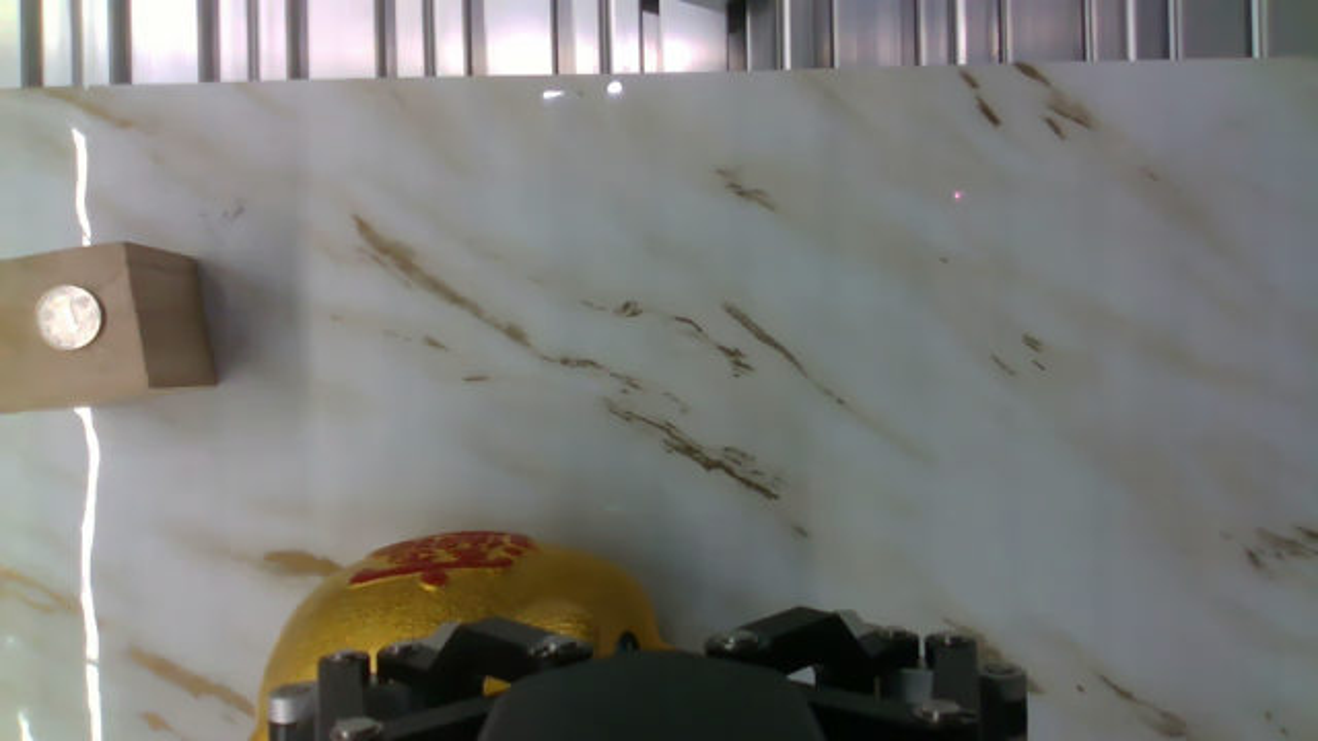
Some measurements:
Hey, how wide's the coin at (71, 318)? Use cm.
Measured across, the coin at (71, 318) comes to 2.5 centimetres.
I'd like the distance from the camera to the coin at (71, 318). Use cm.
The coin at (71, 318) lies at roughly 36.0 centimetres from the camera.
